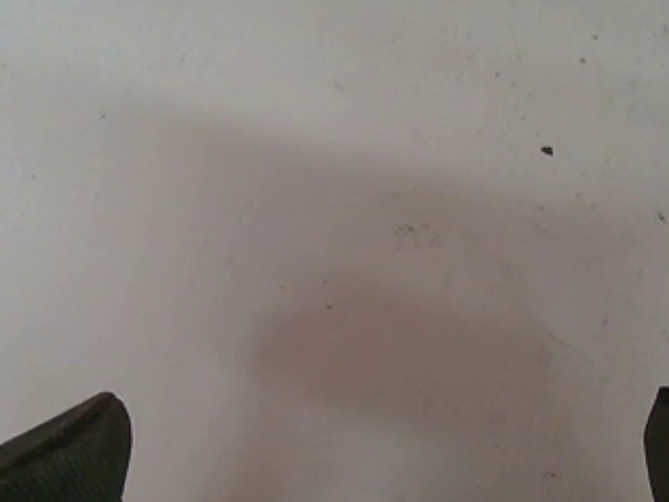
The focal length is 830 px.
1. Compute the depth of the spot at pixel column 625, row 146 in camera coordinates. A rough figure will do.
213 millimetres.
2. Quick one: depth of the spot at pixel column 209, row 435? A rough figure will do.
197 millimetres.
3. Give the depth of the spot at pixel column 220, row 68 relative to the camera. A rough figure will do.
243 millimetres.
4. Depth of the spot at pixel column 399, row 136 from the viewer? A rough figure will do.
225 millimetres.
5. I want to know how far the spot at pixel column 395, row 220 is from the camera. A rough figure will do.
214 millimetres.
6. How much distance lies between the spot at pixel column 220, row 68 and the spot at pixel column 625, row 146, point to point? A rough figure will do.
115 millimetres.
